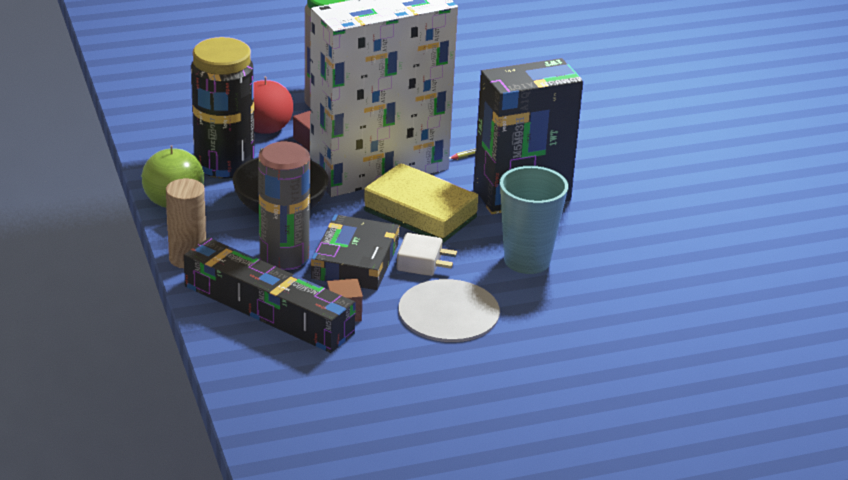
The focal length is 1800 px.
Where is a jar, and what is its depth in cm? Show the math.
Position in the image: (222, 105)
Opposite edges: (221, 37), (223, 178)
Apparent size = √((223 - 221)² + (178 - 37)²) = 141 px
Actual size ≈ 16.1 cm
Distance from the camera = focal length · actual size / apparent size = 1800 · 16.1 / 141 = 205.5 cm
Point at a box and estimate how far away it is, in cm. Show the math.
Position in the image: (270, 294)
Opposite edges: (184, 257), (354, 332)
Apparent size = √((354 - 184)² + (332 - 257)²) = 186 px
Actual size ≈ 19.7 cm
Distance from the camera = focal length · actual size / apparent size = 1800 · 19.7 / 186 = 190.6 cm
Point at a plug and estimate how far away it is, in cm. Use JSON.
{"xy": [422, 255], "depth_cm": 190.6}
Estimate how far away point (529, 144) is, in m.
1.984
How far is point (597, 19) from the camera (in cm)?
243.2
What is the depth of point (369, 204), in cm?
200.4
